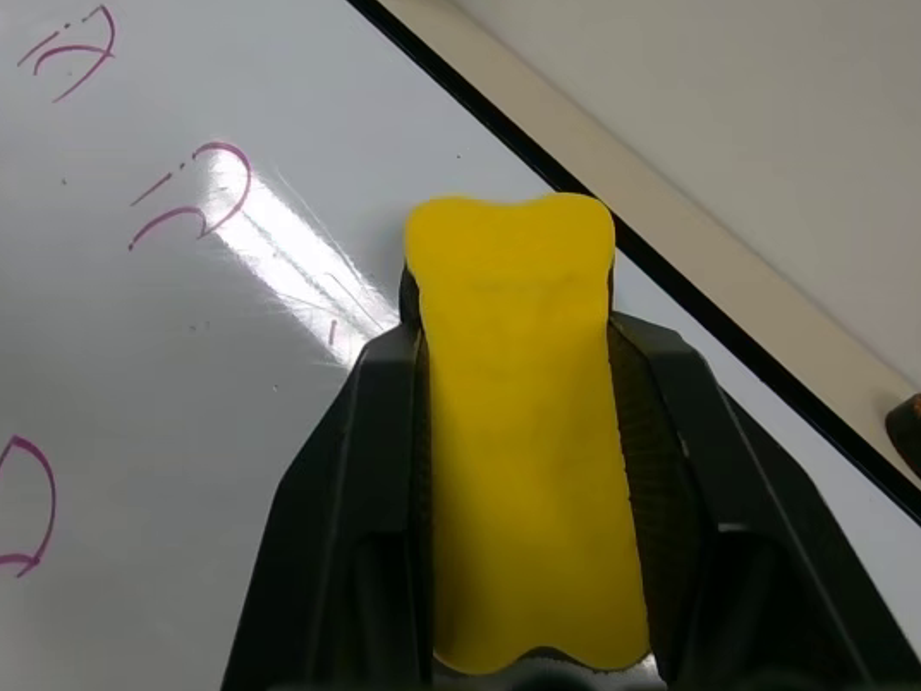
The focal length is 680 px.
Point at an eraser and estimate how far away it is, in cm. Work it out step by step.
Position in the image: (518, 439)
Edges: (510, 205), (541, 644)
Span in pixels = √((541 - 510)² + (644 - 205)²) = 440 px
Real span ≈ 6.3 cm
Distance from the camera = focal length · real span / span in pixels = 680 · 6.3 / 440 = 9.7 cm
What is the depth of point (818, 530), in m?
0.064
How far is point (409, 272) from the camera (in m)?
0.104
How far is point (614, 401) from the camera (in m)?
0.093
